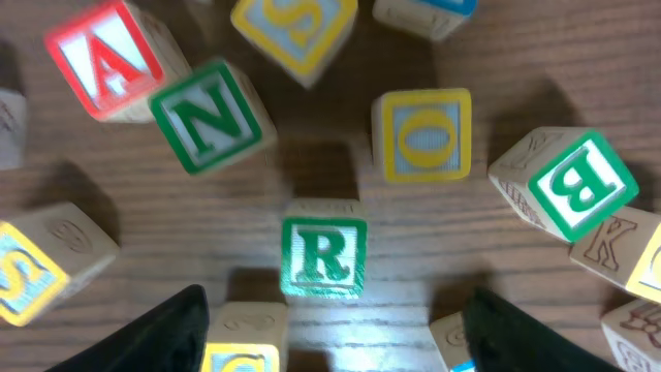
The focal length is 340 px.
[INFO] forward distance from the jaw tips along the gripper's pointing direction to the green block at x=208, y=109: 0.037 metres
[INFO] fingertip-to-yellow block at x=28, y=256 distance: 0.109 metres
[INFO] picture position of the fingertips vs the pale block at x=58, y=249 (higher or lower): Lower
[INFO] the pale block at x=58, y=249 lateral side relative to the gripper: Left
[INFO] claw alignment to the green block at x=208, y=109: Left 0.039 metres / up 0.047 metres
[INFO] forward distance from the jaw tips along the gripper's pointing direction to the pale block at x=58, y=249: 0.029 metres
